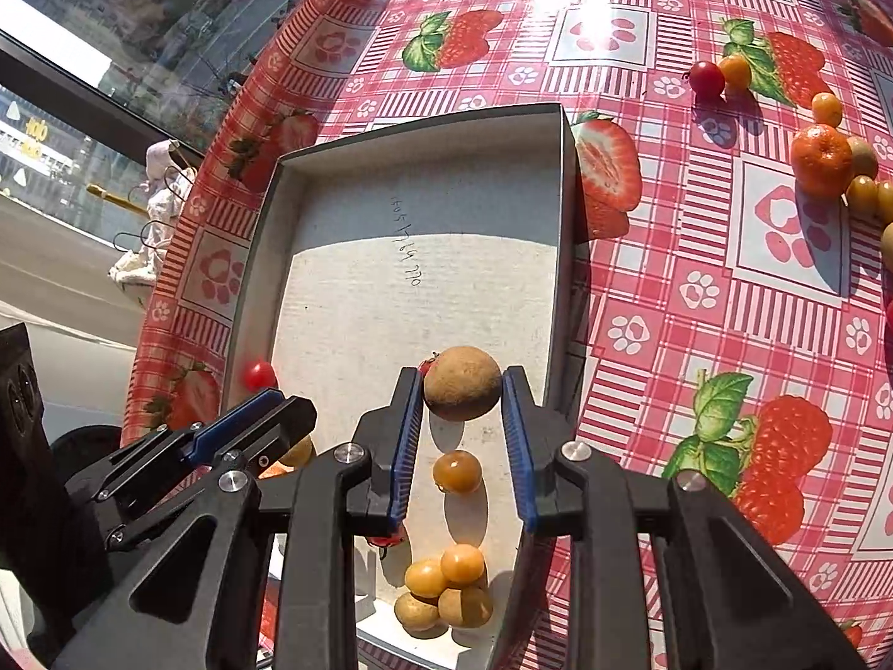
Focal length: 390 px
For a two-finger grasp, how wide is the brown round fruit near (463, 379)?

2.3 centimeters

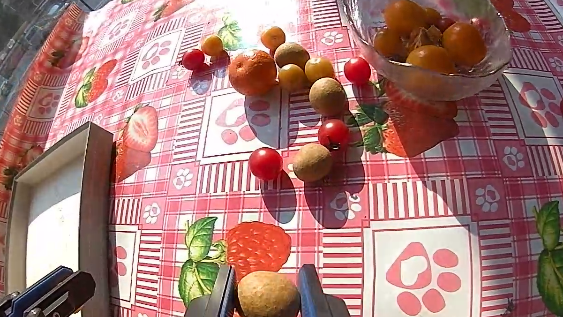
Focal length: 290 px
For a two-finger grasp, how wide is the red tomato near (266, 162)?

2.2 centimeters

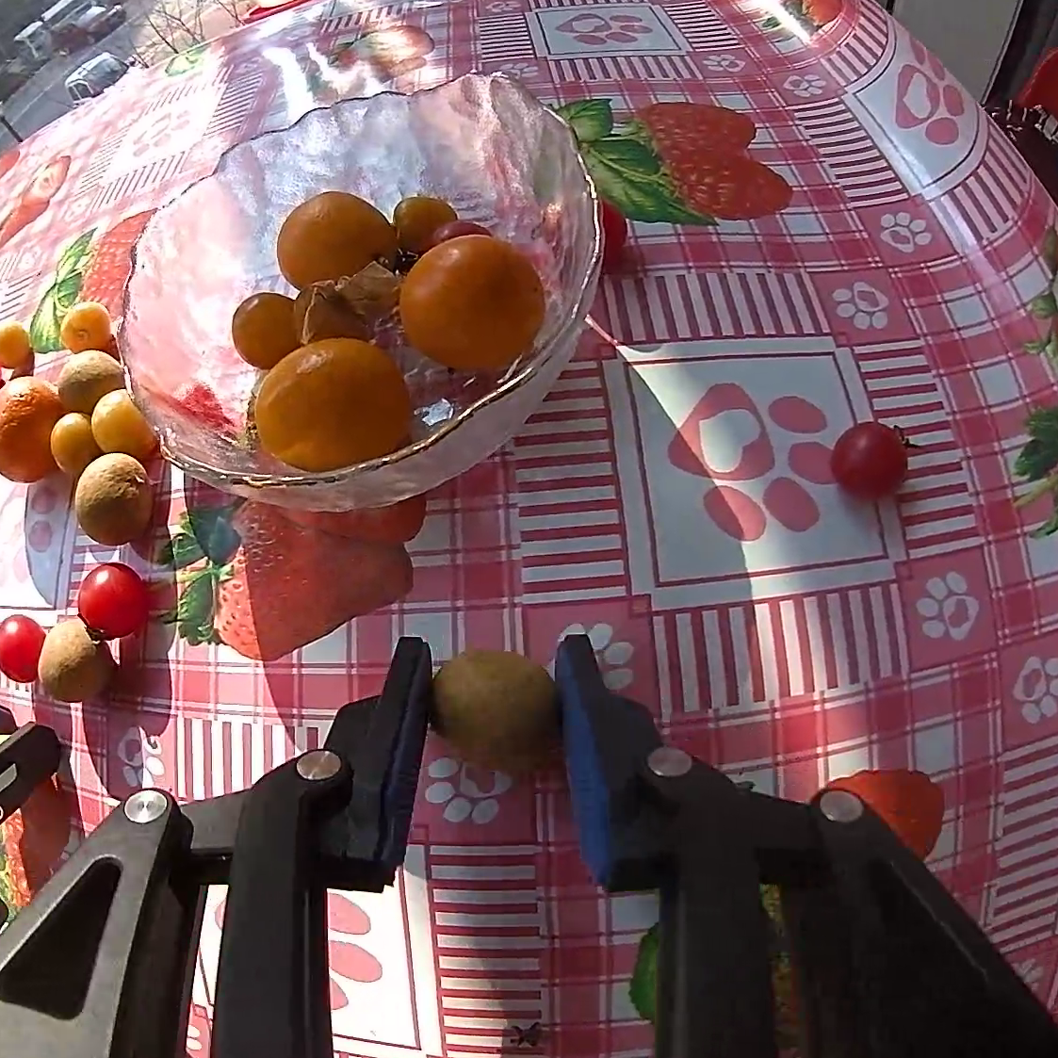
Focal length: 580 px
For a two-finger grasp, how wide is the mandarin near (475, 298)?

3.5 centimeters

